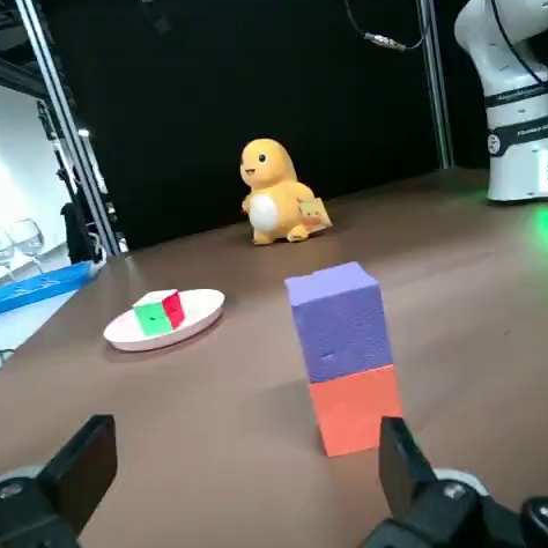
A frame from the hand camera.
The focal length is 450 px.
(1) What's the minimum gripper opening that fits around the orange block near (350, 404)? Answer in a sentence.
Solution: A gripper closing on the orange block near (350, 404) needs an opening of about 6.0 cm.
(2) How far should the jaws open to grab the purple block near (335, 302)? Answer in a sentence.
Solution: In reality, the purple block near (335, 302) is 5.7 cm wide.
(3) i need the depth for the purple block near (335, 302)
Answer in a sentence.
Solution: The purple block near (335, 302) lies at roughly 29.4 cm from the camera.
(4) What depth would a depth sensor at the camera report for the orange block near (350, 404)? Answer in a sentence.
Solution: The estimated depth of the orange block near (350, 404) from the camera is 31.6 cm.
